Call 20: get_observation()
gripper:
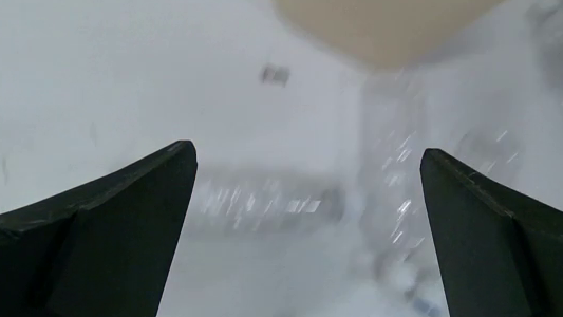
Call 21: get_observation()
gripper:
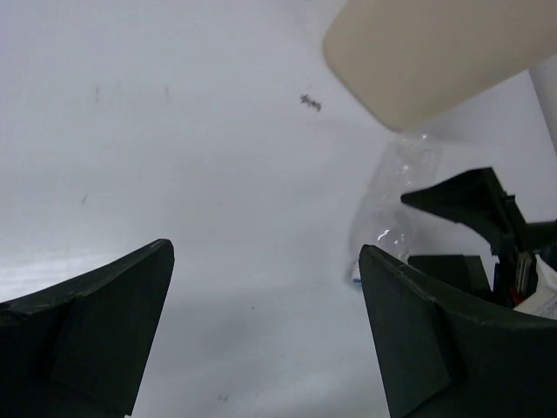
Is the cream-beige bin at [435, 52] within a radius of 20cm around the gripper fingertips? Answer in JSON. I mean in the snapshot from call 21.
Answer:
{"answer": false}
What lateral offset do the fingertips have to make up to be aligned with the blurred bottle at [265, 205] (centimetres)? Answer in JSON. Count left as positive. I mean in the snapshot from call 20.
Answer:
{"left_cm": 4.7}
